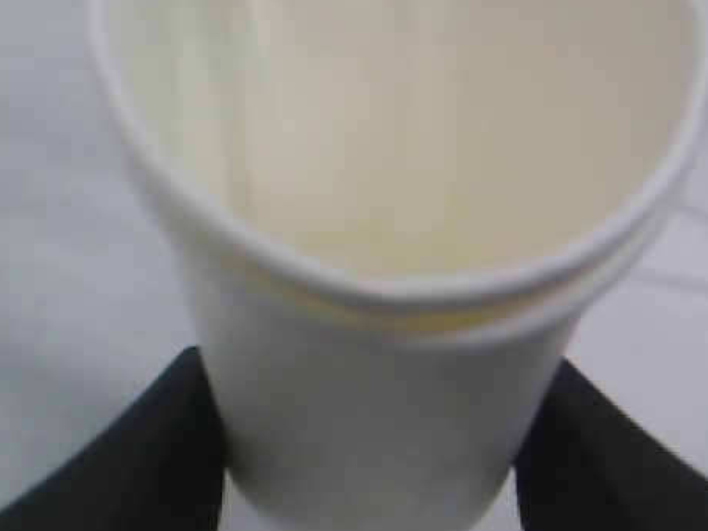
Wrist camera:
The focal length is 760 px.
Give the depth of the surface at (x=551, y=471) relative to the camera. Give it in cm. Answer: Around 10.2 centimeters.
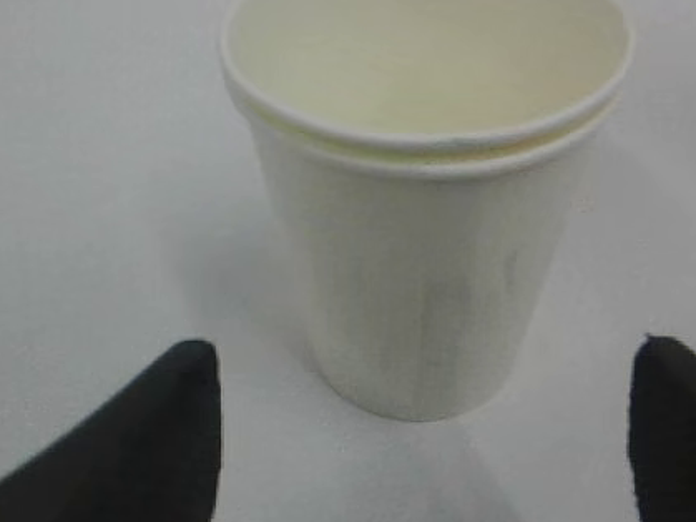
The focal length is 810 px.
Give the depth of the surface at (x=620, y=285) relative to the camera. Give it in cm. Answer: Around 21.6 centimeters.
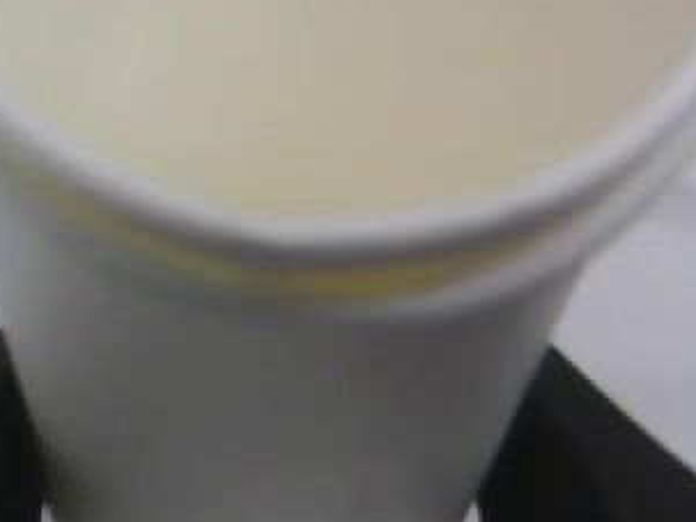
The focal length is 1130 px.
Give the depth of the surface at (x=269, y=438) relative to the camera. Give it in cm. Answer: Around 8.3 centimeters.
